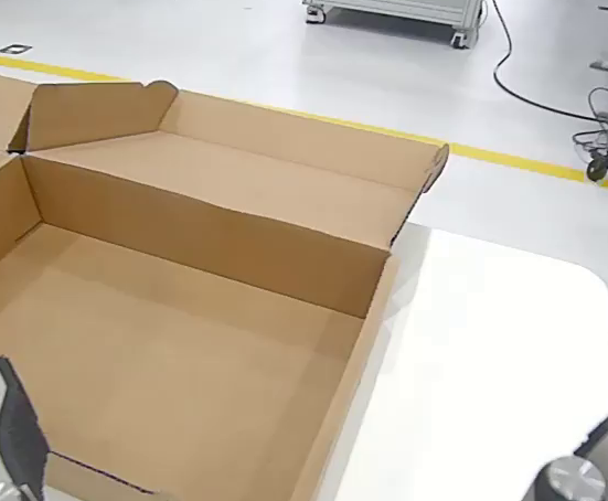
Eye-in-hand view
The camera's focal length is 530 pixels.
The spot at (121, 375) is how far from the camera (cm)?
35.9 cm
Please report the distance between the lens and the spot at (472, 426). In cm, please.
34.9 cm
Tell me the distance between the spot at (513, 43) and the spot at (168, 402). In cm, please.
325.1 cm
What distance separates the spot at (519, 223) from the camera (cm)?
165.7 cm
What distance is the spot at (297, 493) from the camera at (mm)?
234 mm
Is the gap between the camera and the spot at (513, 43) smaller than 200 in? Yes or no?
yes
